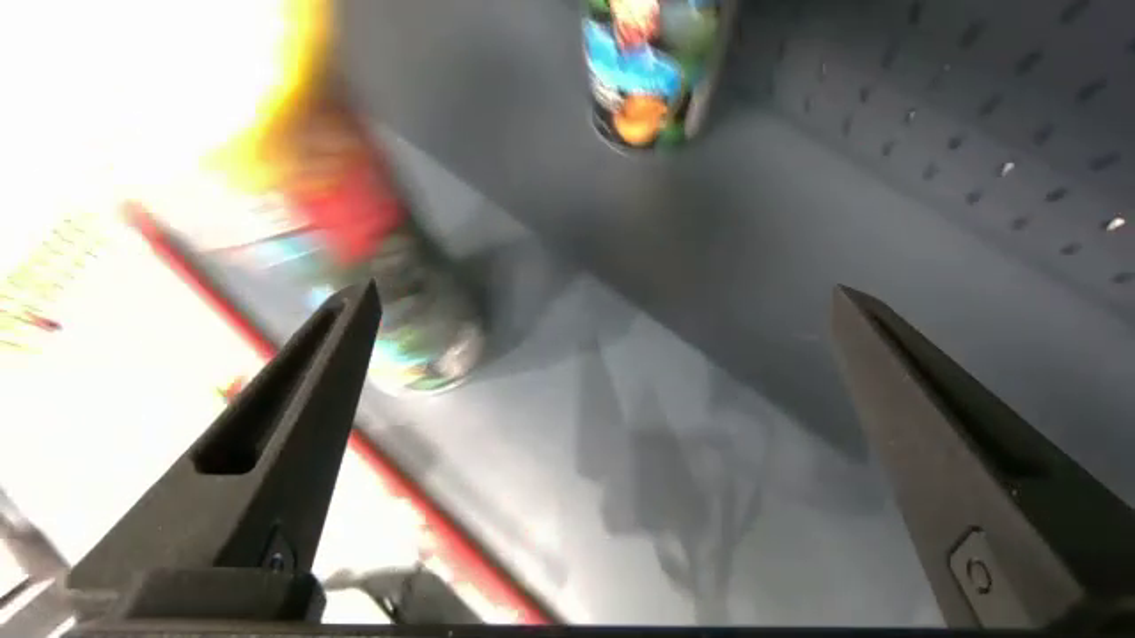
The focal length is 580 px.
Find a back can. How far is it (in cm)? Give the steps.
Pixel: (657, 71)
Opposite edges: (587, 75), (719, 75)
Apparent size = 719 - 587 = 132 px
Real size ~ 7.2 cm
Distance = focal length * real size / apparent size = 580 * 7.2 / 132 = 31.6 cm
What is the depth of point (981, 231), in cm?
32.4
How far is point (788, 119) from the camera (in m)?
0.364
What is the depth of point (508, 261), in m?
0.349
